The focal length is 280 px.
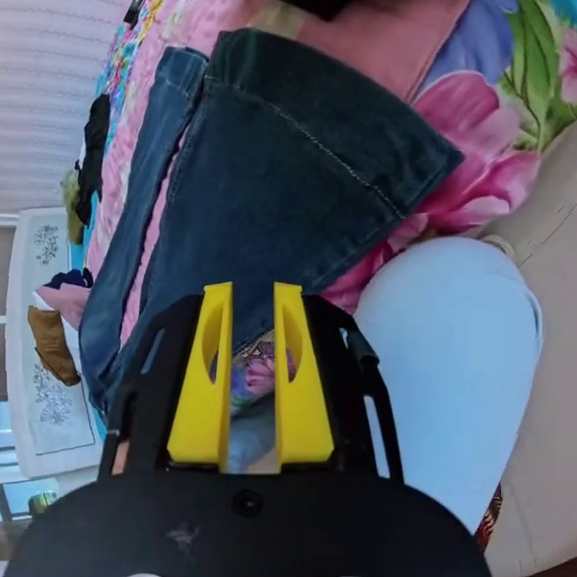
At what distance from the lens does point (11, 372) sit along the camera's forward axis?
97.5 centimetres

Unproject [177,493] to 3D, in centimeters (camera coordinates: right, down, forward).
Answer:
(-2.1, 4.1, 4.3)

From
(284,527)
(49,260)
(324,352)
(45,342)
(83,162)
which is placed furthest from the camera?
(49,260)

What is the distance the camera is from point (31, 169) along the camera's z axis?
4.276 feet

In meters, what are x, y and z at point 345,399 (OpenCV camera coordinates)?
(0.016, 0.030, 0.073)

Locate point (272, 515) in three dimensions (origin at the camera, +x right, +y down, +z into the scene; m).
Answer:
(-0.002, 0.043, 0.042)

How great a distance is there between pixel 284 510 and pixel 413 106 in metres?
0.196

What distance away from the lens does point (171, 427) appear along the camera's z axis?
0.061 metres

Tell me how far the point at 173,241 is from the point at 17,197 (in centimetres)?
228.6

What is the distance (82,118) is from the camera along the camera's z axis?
1.294m

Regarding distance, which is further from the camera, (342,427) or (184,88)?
(184,88)

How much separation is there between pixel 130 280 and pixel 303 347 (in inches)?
19.42

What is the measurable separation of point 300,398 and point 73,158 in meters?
2.280

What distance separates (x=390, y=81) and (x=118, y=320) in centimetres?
63.9

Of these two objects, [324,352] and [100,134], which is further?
[100,134]

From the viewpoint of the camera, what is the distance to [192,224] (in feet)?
0.896

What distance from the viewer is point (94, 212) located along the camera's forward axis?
92.2 cm

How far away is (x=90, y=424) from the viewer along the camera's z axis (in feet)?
3.626

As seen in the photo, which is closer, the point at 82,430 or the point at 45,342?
the point at 45,342

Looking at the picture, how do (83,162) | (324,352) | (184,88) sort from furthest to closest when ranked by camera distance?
(83,162)
(184,88)
(324,352)

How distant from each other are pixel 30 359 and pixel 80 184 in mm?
1008

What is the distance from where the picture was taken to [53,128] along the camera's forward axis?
121.1cm

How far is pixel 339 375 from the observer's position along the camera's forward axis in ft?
0.261
